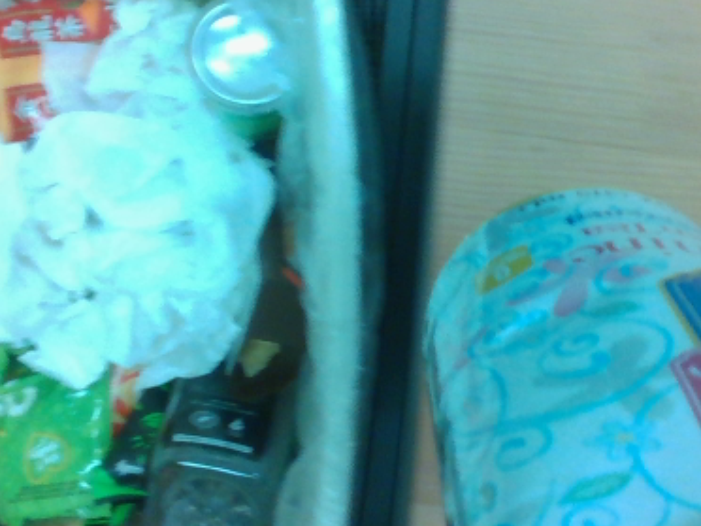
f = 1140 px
Question: Is point (647,180) less than 59 centimetres out from the lens? Write 1 for yes and 0 for no.
Answer: 1

Question: Compared with point (583,147), is point (219,447) closer to the camera? Write 1 for yes and 0 for no.
Answer: 0

Question: Does the photo show a green wrapper? Write 1 for yes and 0 for no.
Answer: 1

